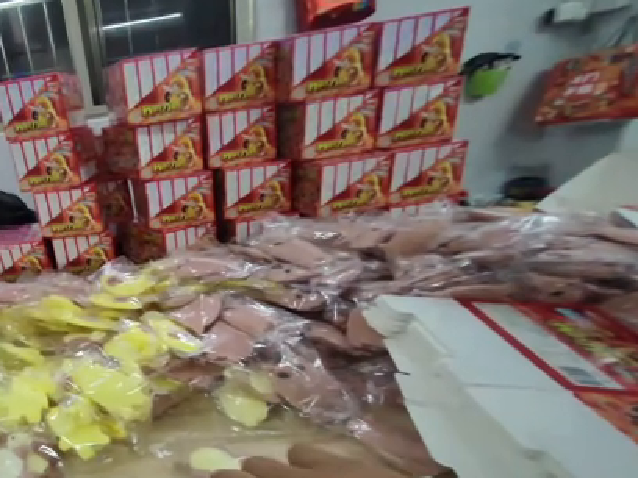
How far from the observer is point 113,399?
53.9 cm

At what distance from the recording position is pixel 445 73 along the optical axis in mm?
1306

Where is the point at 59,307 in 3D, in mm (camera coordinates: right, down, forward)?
(-372, 139, 710)

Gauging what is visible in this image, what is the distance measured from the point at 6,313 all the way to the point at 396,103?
3.295ft

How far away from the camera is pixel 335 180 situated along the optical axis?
1277 mm

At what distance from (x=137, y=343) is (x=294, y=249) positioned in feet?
1.22

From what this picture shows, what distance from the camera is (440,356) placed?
2.267 feet

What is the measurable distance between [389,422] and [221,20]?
105.32 inches

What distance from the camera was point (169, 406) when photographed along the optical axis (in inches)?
25.69

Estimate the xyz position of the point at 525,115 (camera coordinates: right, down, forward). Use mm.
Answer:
(810, -724, 3137)

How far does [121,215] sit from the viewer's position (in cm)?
141.3

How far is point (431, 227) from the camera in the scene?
1010 millimetres

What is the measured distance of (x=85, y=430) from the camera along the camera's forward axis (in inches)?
20.76

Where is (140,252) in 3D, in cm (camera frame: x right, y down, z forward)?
(-42.2, 3.5, 128.0)

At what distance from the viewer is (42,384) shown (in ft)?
1.93
